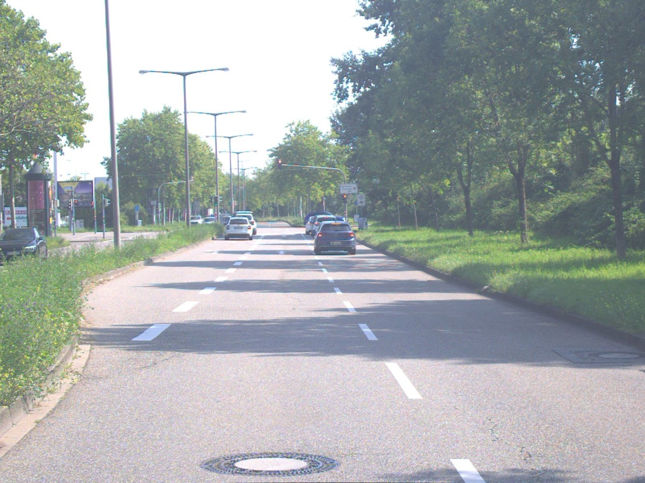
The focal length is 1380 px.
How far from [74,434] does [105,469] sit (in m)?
1.45

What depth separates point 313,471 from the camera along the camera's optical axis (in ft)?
27.2

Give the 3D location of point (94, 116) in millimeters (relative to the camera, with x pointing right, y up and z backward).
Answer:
(-12642, 6874, -76731)

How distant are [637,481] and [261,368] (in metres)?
6.55

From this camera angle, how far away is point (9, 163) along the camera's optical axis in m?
72.6

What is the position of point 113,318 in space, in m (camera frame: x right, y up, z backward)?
(-3.18, -1.17, -21.01)

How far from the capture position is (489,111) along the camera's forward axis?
176 ft

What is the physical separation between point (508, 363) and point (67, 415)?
18.5 ft

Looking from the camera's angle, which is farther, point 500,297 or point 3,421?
point 500,297

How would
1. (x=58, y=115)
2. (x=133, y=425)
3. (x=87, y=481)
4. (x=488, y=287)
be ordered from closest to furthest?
(x=87, y=481)
(x=133, y=425)
(x=488, y=287)
(x=58, y=115)

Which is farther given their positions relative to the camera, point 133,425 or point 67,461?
point 133,425

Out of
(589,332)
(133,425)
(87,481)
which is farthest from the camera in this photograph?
(589,332)

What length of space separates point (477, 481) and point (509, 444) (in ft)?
4.32

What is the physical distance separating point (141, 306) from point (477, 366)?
11092 millimetres

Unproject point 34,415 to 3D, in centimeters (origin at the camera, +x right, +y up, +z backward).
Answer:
(-220, -132, -1059)

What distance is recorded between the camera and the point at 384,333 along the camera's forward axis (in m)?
18.4

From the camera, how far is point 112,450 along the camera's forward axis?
356 inches

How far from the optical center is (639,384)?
12.8 metres

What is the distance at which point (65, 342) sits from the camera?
43.6 feet

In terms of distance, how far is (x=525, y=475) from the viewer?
27.2ft

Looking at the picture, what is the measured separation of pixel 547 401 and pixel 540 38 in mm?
23118

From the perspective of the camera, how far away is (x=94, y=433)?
9.87 m
